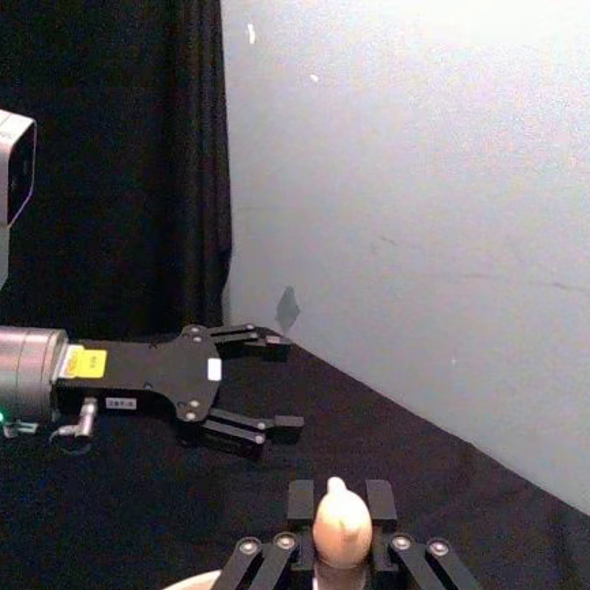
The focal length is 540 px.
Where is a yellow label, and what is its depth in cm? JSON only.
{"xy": [86, 364], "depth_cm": 32.7}
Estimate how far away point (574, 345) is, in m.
0.44
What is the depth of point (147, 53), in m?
0.86
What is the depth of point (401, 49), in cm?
55.9
